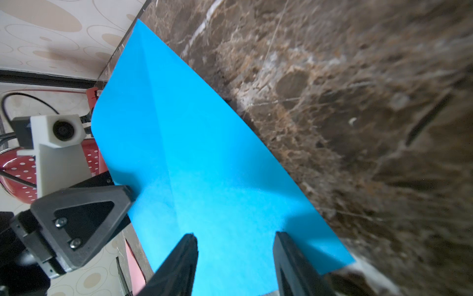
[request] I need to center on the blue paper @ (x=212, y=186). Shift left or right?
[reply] I'm going with left.
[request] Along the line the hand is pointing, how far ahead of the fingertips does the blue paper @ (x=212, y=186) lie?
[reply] 1.1 in ahead.
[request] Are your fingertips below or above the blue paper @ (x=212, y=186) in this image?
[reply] In the image, the fingertips are below the blue paper @ (x=212, y=186).
